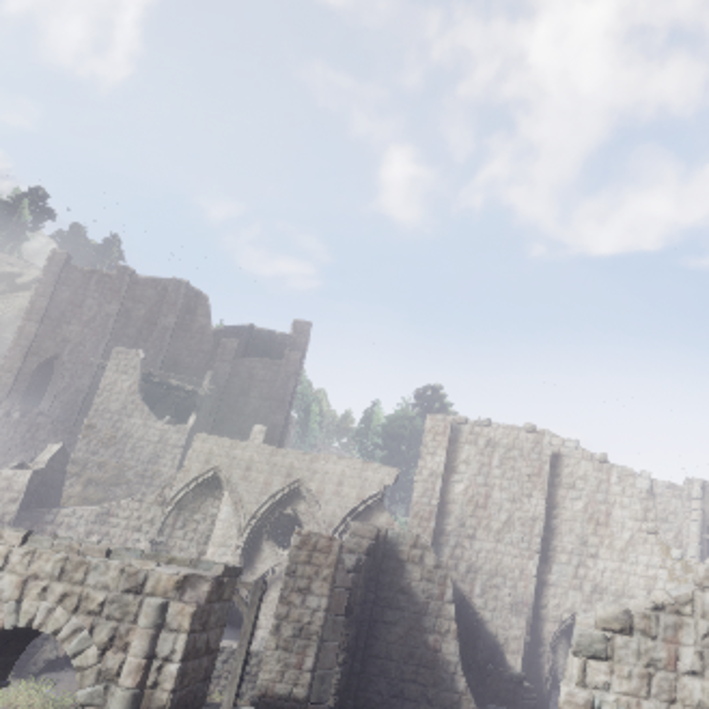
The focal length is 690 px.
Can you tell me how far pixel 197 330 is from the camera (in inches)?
2306

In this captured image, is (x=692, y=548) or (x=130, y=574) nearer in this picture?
(x=130, y=574)

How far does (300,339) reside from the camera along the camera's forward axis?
208 feet

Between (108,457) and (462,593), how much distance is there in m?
24.3

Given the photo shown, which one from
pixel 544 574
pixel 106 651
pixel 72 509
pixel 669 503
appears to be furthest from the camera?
pixel 669 503

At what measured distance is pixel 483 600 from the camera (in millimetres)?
32368

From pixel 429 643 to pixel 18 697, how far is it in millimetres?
12027

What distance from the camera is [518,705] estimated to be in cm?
2575

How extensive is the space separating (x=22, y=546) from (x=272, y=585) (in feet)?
66.3

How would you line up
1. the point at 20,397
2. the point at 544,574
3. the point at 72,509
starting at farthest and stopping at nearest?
the point at 20,397, the point at 72,509, the point at 544,574

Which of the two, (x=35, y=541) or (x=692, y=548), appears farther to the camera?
(x=692, y=548)

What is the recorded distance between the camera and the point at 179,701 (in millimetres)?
15293

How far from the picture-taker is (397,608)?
2373 centimetres

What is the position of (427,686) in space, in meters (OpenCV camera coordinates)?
(2.56, 10.10, 22.82)

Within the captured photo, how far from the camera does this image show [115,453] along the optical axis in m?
46.6

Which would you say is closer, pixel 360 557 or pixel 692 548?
pixel 360 557

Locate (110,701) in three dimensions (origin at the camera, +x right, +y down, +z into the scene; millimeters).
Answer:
(-4276, 6340, 15030)

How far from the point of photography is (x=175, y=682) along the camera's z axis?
1493 centimetres

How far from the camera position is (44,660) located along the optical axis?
2743cm

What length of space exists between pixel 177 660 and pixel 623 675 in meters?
8.42

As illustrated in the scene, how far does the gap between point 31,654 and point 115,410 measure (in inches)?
834

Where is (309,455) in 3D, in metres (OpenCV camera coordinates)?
(-1.80, 4.79, 35.99)

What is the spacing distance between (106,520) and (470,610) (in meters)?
17.3
